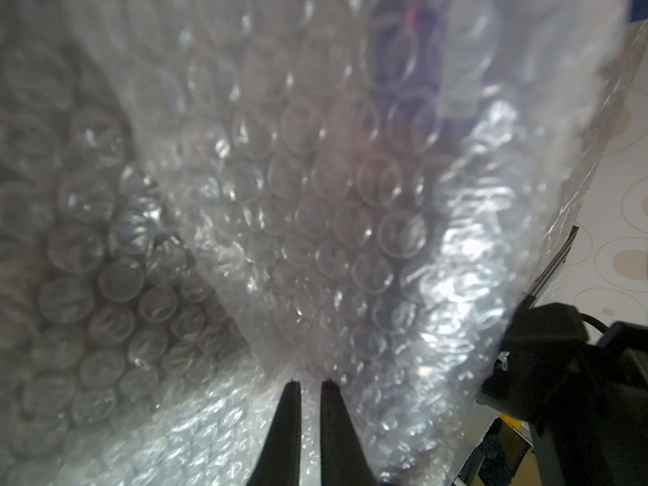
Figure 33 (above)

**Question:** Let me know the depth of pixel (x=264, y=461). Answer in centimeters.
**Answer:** ~6 centimetres

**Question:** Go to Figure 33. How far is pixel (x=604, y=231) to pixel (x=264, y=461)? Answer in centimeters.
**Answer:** ~73 centimetres

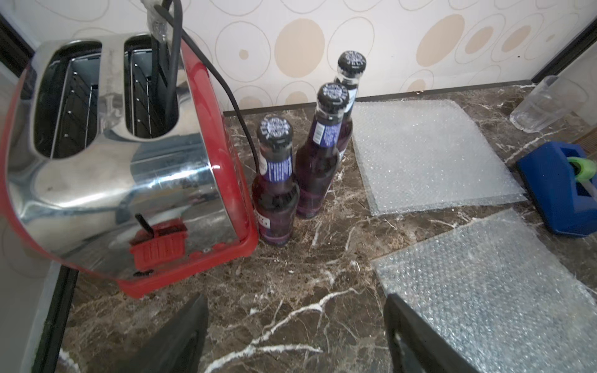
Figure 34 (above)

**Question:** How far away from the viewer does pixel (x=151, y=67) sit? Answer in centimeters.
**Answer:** ~25 centimetres

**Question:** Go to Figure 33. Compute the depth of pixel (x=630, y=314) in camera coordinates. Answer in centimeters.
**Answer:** ~57 centimetres

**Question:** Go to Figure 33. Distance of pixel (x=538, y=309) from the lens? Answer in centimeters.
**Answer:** ~14 centimetres

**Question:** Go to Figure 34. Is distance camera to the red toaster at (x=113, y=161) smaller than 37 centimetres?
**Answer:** yes

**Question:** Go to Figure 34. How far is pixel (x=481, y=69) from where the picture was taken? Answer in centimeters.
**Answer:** ~57 centimetres

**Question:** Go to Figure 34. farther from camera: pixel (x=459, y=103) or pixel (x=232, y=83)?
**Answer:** pixel (x=459, y=103)

